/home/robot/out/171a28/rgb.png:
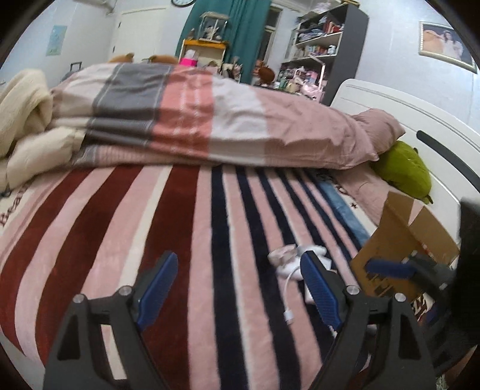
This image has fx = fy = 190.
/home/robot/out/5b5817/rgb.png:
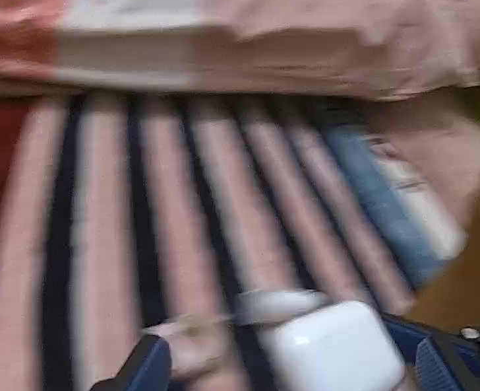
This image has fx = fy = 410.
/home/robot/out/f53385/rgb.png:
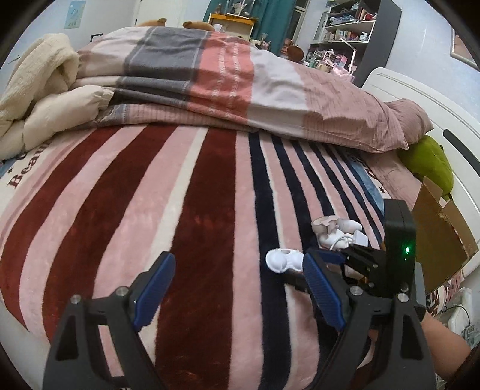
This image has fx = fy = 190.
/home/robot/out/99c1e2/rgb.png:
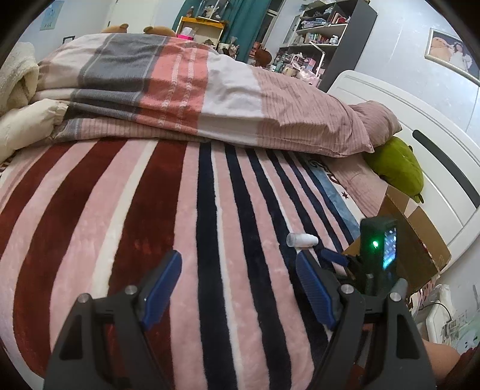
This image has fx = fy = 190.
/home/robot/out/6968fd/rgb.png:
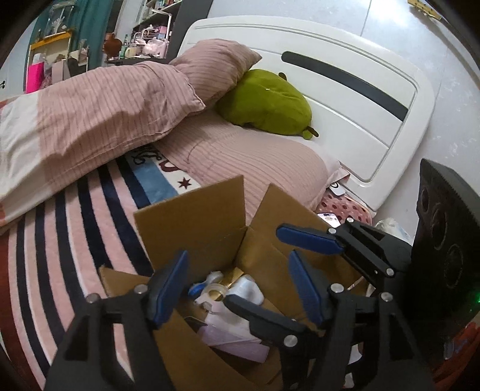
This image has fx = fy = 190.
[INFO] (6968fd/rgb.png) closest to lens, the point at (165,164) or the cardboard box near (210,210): The cardboard box near (210,210)
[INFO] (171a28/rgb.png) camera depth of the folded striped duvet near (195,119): 45.4 centimeters
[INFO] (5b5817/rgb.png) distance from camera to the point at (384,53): 54.7 centimeters
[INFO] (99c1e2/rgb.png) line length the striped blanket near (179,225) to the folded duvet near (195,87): 36.1 centimeters
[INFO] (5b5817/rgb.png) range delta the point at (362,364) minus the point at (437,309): -13.4 centimeters
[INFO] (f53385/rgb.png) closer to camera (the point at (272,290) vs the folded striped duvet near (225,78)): The point at (272,290)
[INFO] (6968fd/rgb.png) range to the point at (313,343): 6.8 centimeters
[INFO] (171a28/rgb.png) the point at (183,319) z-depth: 18.2 centimeters
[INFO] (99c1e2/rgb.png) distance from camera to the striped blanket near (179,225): 25.5 centimeters
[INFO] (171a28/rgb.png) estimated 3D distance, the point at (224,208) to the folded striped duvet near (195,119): 26.2 centimeters
